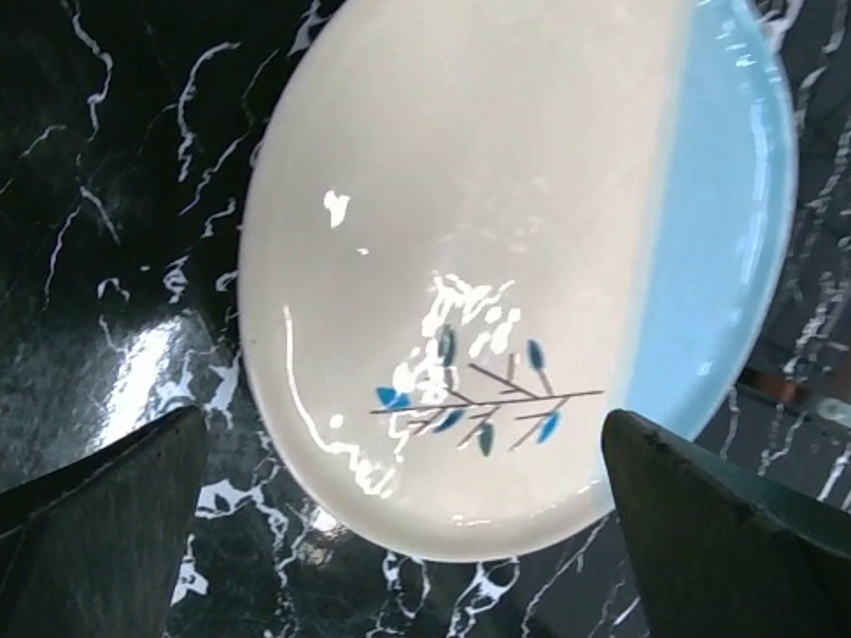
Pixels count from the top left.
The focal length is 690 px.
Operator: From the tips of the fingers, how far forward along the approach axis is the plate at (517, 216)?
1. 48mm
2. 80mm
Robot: 2
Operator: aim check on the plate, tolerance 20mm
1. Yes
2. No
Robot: 2
